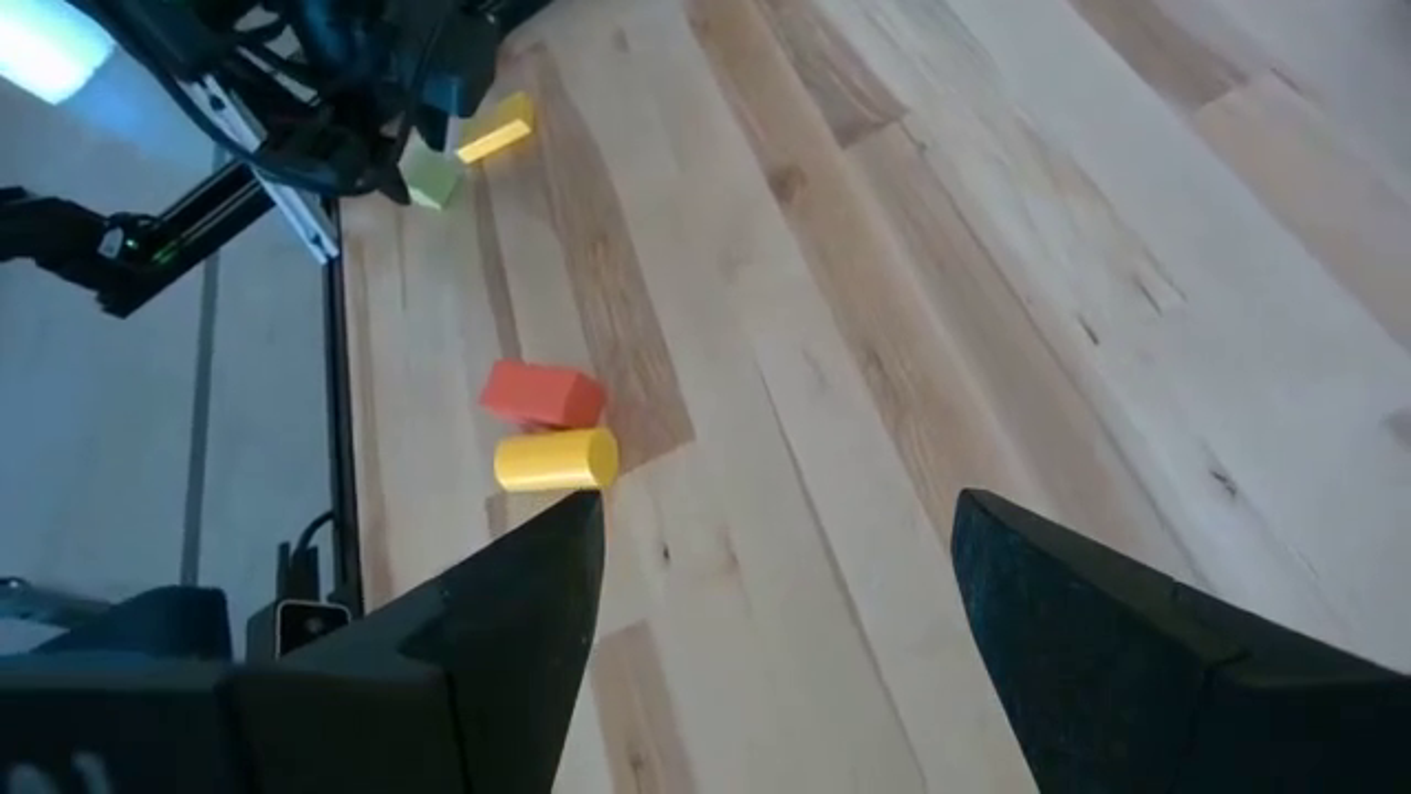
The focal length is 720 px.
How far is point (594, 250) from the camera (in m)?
0.445
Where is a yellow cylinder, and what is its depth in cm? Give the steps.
Pixel: (545, 462)
Edges: (494, 462), (618, 458)
Size in pixels = √((618 − 494)² + (462 − 458)²) = 124 px
True size ≈ 6.7 cm
Distance = focal length × true size ÷ size in pixels = 720 × 6.7 ÷ 124 = 38.9 cm
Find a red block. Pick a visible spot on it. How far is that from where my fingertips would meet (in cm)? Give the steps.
Where the fingertips would meet: pixel (786, 524), depth ≈ 10.9 cm
Red block: pixel (536, 395), depth ≈ 38.2 cm
Forward = object depth − fingertip depth = 38.2 − 10.9 = 27.3 cm
Right of the fingertips ≈ -10.7 cm
Down from the fingertips ≈ -2.2 cm
Distance = √(forward² + right² + down²) = √(27.3² + (-10.7)² + (-2.2)²) = 29.4 cm
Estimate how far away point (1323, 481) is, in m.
0.248
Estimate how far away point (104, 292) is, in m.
0.658
